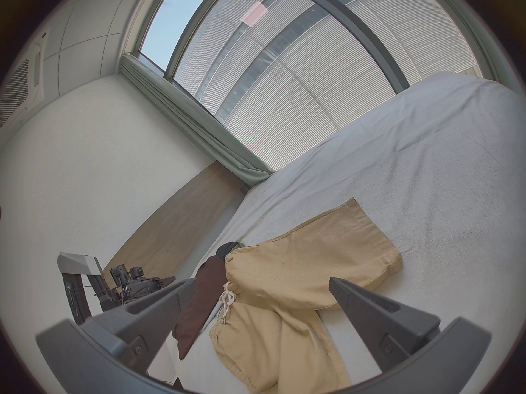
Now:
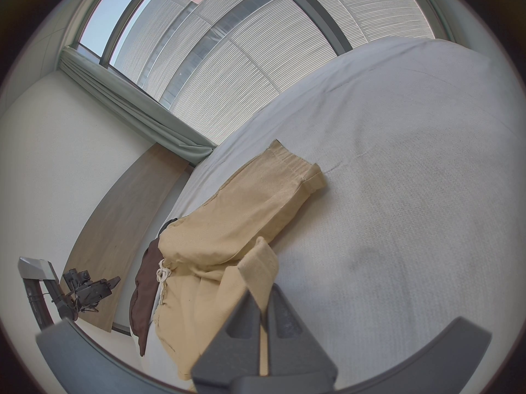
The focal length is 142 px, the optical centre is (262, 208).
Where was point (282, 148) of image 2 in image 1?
[360, 210]
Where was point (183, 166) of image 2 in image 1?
[239, 185]
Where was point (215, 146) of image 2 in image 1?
[272, 172]
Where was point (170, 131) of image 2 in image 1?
[231, 152]
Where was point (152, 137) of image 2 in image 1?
[213, 155]
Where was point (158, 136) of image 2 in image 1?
[220, 155]
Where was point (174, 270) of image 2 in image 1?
[239, 294]
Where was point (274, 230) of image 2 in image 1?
hidden
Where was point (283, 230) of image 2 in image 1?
hidden
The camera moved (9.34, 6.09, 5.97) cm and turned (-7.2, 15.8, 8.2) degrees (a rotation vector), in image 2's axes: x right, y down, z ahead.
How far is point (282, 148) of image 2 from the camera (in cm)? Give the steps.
In image 1: (360, 210)
Lens distortion: too large to triangulate
Depth by eye ≈ 27.0 cm
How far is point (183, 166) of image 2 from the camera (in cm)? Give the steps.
In image 1: (239, 185)
Lens distortion: too large to triangulate
Depth by eye ≈ 122.2 cm
